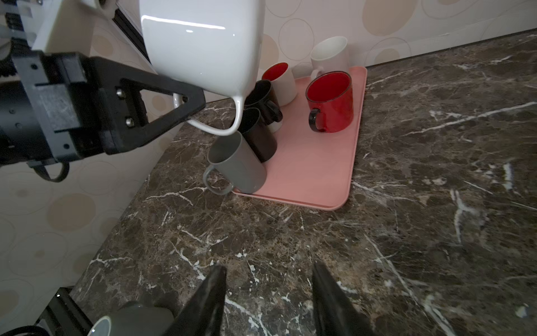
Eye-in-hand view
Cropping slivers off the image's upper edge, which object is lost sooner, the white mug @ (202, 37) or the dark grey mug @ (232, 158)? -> the white mug
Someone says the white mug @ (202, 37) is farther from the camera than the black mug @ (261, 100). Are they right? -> no
